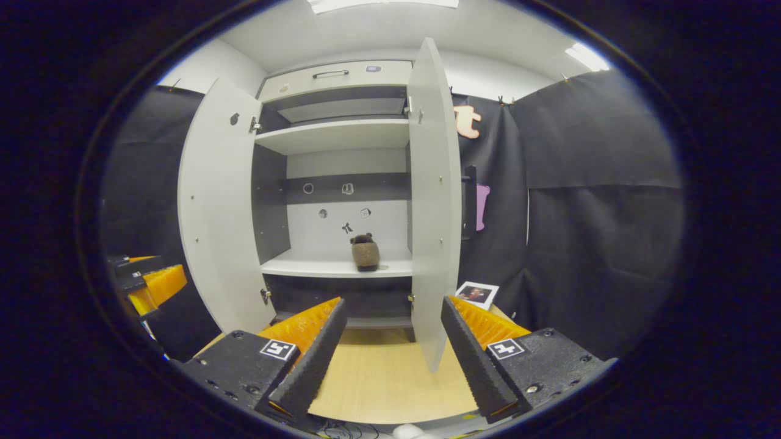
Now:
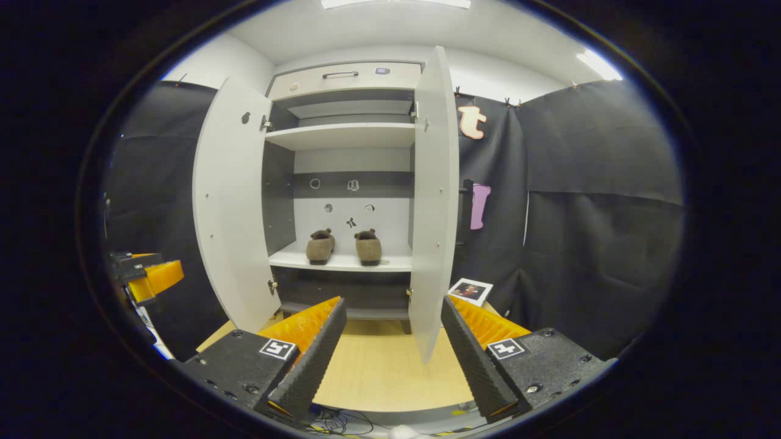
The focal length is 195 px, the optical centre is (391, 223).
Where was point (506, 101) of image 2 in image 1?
[500, 99]
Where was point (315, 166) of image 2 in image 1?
[308, 171]
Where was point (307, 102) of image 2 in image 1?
[298, 104]
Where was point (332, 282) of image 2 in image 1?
[329, 290]
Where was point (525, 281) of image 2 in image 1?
[530, 281]
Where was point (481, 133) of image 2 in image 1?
[476, 132]
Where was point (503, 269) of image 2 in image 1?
[508, 270]
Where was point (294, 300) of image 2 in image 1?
[290, 310]
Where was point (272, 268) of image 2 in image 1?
[265, 276]
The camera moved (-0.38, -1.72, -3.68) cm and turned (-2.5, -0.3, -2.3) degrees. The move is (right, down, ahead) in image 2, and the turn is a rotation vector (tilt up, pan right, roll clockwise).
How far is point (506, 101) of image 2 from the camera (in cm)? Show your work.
Match in image 1: (500, 99)
Lens distortion: too large to triangulate
Estimated depth ≈ 95.8 cm
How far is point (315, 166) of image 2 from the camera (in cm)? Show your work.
Match in image 1: (308, 171)
Lens distortion: too large to triangulate
Estimated depth ≈ 74.7 cm
